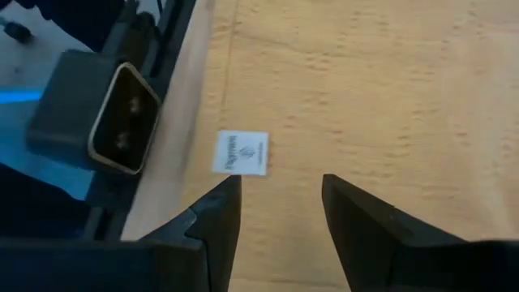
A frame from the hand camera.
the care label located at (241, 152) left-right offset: 0.02 m to the left
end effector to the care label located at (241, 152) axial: 0.04 m
